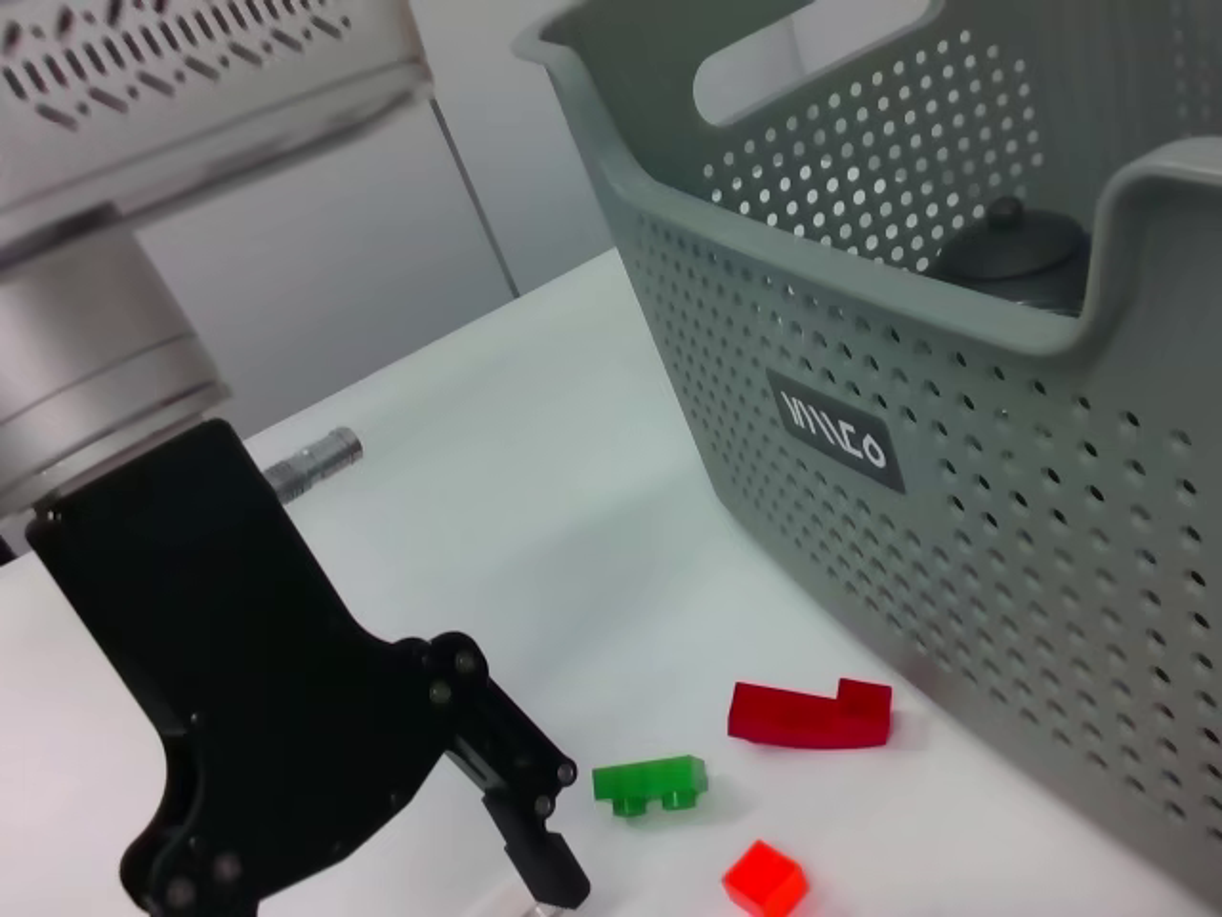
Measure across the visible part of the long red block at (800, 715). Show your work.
Real size ≈ 4.7 cm
Edges: (730, 715), (890, 715)
Apparent size = 890 − 730 = 160 px
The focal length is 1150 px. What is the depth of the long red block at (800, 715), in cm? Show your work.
Depth = focal length × real size ÷ apparent size = 1150 × 4.7 ÷ 160 = 33.8 cm
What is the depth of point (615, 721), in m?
0.387
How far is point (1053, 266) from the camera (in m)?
0.436
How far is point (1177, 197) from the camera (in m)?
0.155
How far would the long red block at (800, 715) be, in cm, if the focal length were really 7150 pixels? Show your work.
Depth = focal length × real size ÷ apparent size = 7150 × 4.7 ÷ 160 = 210.0 cm
